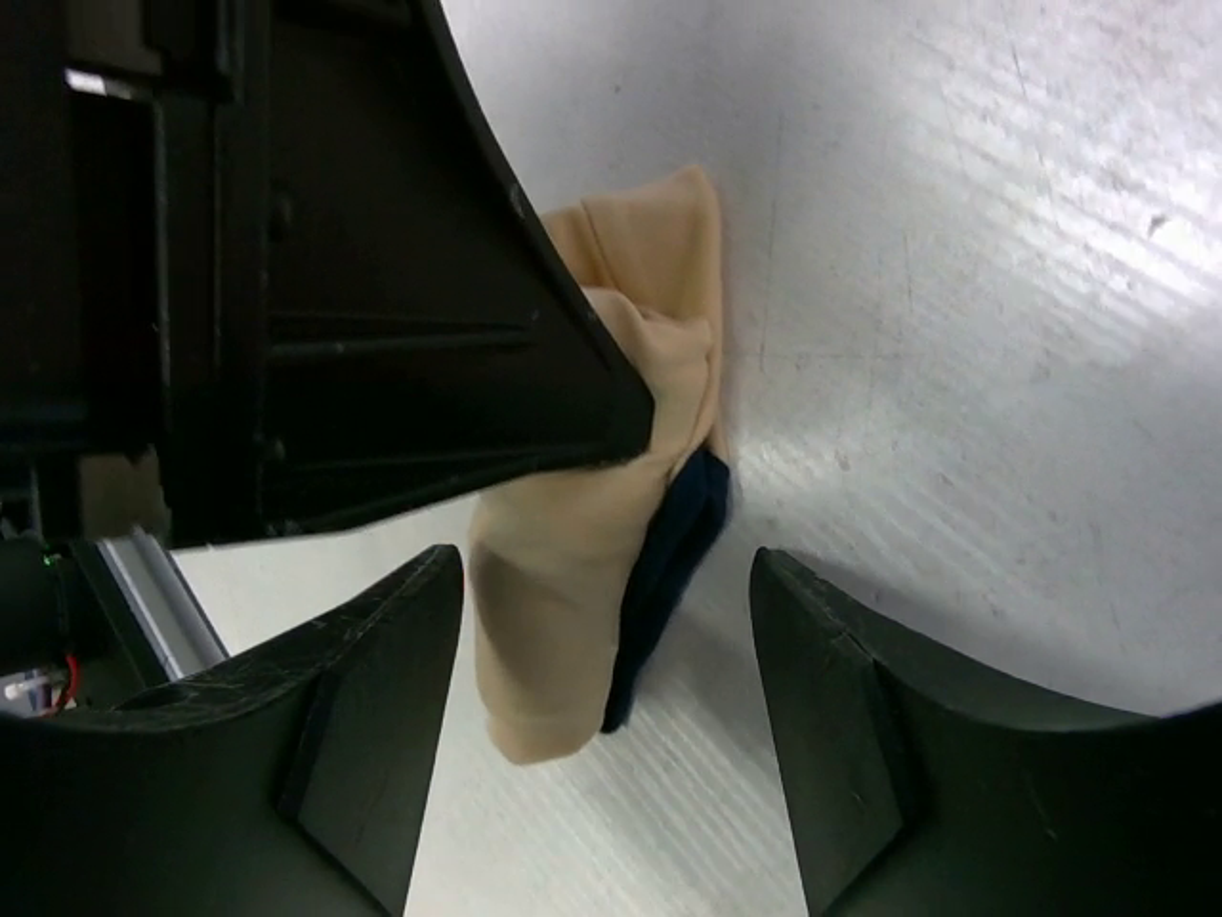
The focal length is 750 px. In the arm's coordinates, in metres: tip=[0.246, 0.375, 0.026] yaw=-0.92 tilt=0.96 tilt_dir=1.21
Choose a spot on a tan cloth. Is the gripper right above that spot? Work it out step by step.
Tan cloth: pixel (558, 539)
Spot straight below the gripper: (599, 548)
Offset right in the picture: about -0.006 m
Offset up in the picture: about 0.002 m
Picture right, in the arm's axes = (cos(yaw), sin(yaw)) = (cos(-0.92), sin(-0.92)) = (0.606, -0.796)
Picture up, in the arm's axes = (-sin(yaw), cos(yaw)) = (0.796, 0.606)
Move = offset right * picture right + offset up * picture up = -0.006 * (0.606, -0.796) + 0.002 * (0.796, 0.606) = (-0.002, 0.006) m
Target = tip + move = (0.246, 0.375) + (-0.002, 0.006) = (0.244, 0.381) m
Distance to move = sqrt((-0.002)^2 + 0.006^2) = 0.006 m
Lined up (within 0.02 m)? 0.006 < 0.02, so yes
